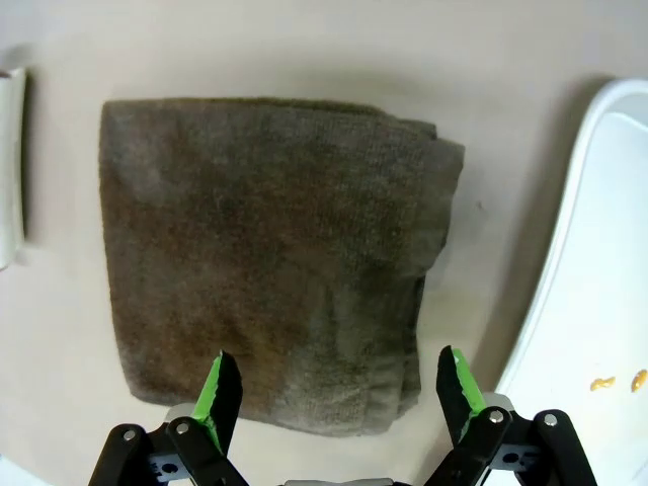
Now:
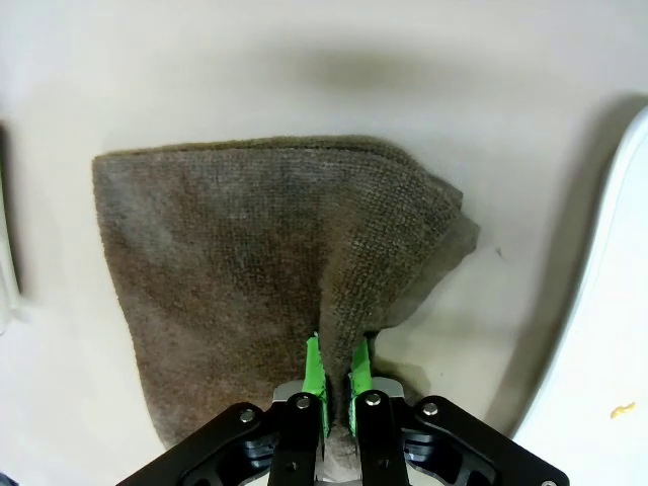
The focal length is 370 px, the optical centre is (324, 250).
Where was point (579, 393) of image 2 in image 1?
[557, 358]
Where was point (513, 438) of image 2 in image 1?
hidden
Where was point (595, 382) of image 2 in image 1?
[573, 348]
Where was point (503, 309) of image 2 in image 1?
[483, 262]
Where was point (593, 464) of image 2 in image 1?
hidden
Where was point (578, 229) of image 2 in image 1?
[552, 192]
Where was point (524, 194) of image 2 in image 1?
[502, 155]
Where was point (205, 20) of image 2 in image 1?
out of view
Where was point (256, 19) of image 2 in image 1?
out of view
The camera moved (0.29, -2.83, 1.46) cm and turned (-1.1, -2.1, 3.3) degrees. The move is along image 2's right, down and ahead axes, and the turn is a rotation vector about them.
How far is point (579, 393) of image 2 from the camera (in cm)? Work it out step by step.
In image 1: (557, 358)
Lens distortion: too large to triangulate
Depth by eye ≈ 16.1 cm
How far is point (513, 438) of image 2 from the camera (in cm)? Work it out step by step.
In image 1: hidden, so can't triangulate
Depth by eye ≈ 17.1 cm
